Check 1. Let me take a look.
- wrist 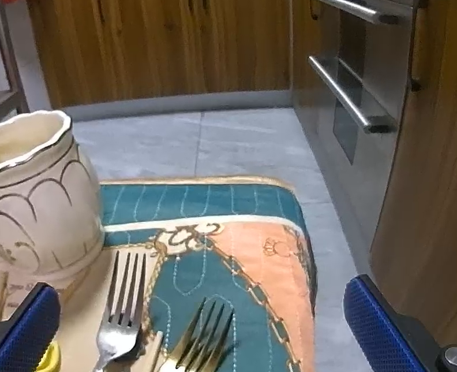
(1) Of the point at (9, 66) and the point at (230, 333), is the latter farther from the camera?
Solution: No.
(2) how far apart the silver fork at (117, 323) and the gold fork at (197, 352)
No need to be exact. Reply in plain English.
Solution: Between the silver fork at (117, 323) and the gold fork at (197, 352), the distance is 5 centimeters.
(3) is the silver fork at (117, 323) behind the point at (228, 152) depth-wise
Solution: No.
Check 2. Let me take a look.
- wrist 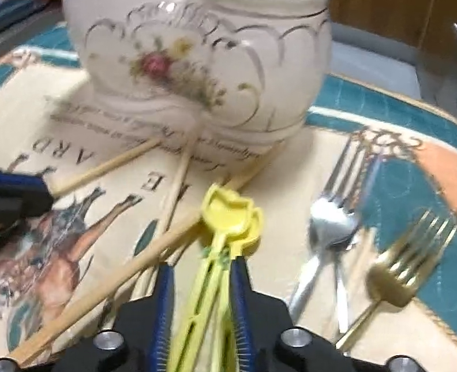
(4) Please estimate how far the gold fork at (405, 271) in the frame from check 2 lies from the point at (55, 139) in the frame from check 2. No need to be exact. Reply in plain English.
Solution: distance from the gold fork at (405, 271) in the frame from check 2 to the point at (55, 139) in the frame from check 2 is roughly 22 centimeters
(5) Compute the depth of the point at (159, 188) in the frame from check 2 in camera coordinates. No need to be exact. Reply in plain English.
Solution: The point at (159, 188) in the frame from check 2 has a depth from the camera of 19 centimeters.
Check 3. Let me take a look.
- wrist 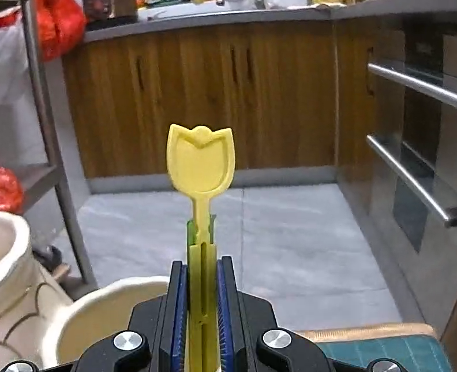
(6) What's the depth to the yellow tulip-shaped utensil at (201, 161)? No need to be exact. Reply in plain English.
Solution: The yellow tulip-shaped utensil at (201, 161) appears at a camera distance of 12 centimeters.
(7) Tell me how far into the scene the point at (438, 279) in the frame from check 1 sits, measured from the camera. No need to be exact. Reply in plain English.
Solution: The camera sees the point at (438, 279) in the frame from check 1 at a depth of 44 centimeters.
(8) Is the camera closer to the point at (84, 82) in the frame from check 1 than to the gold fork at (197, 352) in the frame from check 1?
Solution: No.
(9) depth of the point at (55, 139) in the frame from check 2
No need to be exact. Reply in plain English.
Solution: The camera depth at the point at (55, 139) in the frame from check 2 is 21 centimeters.
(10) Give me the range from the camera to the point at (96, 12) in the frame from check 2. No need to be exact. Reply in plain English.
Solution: The z-distance from the camera to the point at (96, 12) in the frame from check 2 is 17 centimeters.
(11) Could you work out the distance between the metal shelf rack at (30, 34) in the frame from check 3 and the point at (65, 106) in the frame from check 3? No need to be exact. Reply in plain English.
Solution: Straight-line distance, the metal shelf rack at (30, 34) in the frame from check 3 to the point at (65, 106) in the frame from check 3: 90 centimeters.
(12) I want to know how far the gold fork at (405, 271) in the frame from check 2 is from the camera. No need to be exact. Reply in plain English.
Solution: The gold fork at (405, 271) in the frame from check 2 has a depth from the camera of 16 centimeters.
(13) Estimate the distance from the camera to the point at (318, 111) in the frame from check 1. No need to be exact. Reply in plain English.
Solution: In camera coordinates, the point at (318, 111) in the frame from check 1 has a depth of 117 centimeters.
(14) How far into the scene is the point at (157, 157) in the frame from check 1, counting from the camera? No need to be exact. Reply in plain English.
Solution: The point at (157, 157) in the frame from check 1 appears at a camera distance of 137 centimeters.
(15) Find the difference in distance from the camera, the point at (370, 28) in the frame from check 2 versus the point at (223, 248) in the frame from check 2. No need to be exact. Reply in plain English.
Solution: The extra depth of the point at (370, 28) in the frame from check 2 over the point at (223, 248) in the frame from check 2 is 124 centimeters.
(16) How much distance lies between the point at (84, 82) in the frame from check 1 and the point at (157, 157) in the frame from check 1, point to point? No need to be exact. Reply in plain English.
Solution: The real-world distance between the point at (84, 82) in the frame from check 1 and the point at (157, 157) in the frame from check 1 is approximately 60 centimeters.
